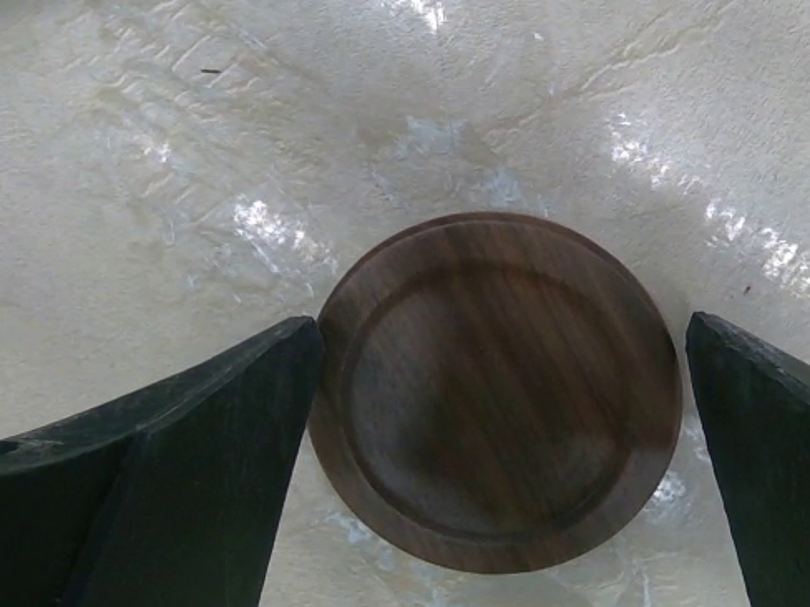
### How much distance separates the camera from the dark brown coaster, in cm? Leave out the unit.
15.1

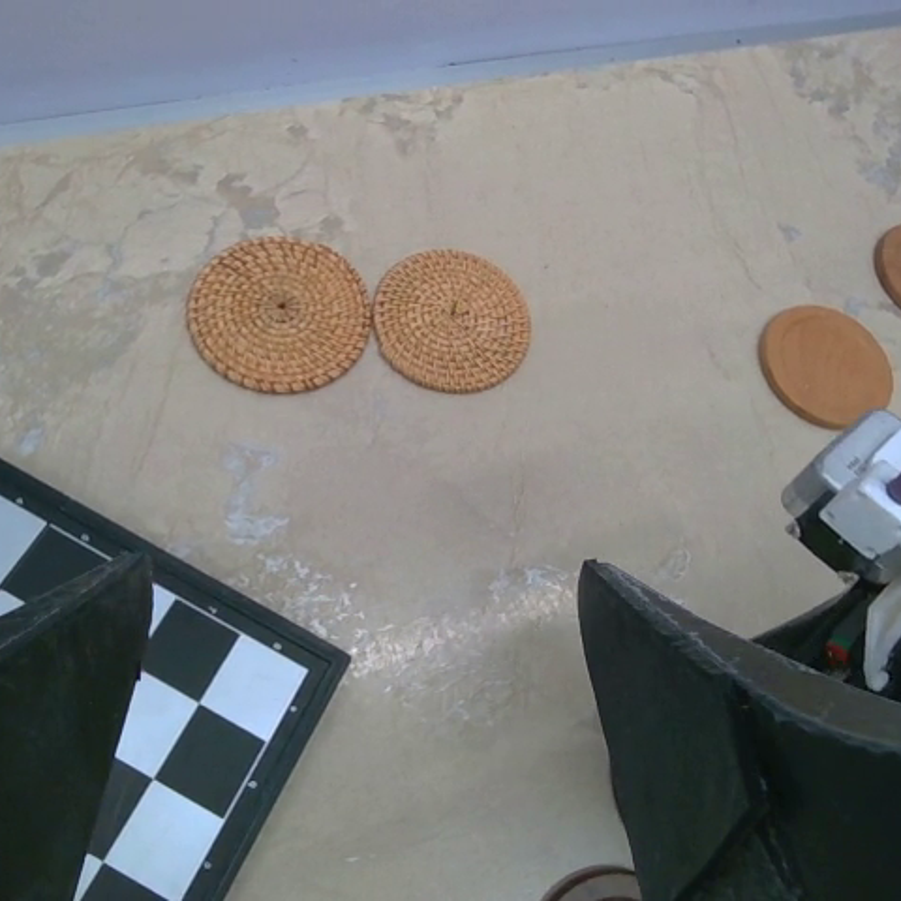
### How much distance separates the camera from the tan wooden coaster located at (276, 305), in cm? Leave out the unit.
43.2

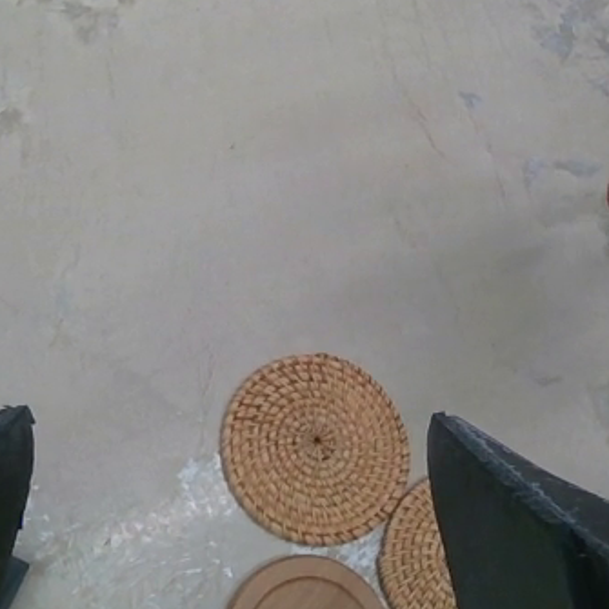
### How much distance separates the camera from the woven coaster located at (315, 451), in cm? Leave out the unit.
39.5

